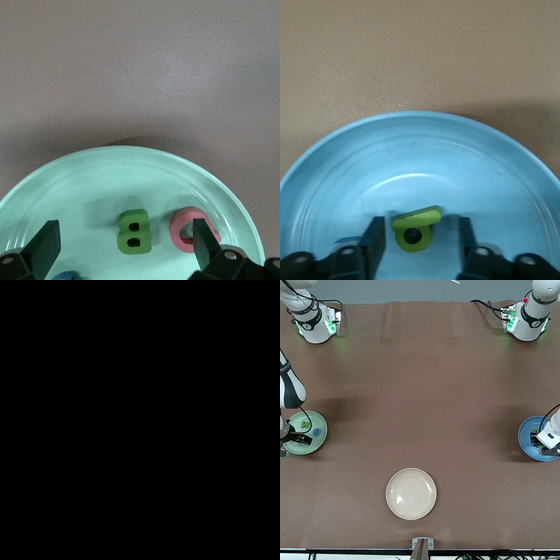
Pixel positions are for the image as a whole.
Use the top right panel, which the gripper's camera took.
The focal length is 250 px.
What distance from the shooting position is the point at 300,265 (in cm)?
10.6

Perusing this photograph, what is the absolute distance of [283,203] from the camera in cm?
16.0

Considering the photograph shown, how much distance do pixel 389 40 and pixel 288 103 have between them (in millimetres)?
84

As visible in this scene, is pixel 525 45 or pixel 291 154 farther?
pixel 291 154

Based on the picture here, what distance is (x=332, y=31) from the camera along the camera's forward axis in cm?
17.1

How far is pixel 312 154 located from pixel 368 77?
61 mm

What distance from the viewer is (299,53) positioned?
0.577ft

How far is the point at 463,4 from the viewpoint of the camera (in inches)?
6.11

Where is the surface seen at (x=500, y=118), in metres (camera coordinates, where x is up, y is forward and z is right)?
(0.014, 0.157, 0.052)

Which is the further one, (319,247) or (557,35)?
(319,247)

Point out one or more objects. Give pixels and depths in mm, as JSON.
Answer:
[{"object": "blue plate", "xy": [325, 174], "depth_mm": 165}]

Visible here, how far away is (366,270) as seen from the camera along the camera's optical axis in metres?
0.123

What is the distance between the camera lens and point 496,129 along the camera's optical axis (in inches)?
6.22

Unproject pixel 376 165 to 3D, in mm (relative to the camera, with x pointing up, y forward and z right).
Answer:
(-17, 166, -28)

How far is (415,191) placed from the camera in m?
0.166

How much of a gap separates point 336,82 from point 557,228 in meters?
0.167
